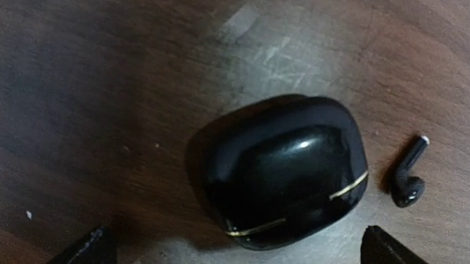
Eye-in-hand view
lateral correction for the tiny black earbud: right by 7 centimetres
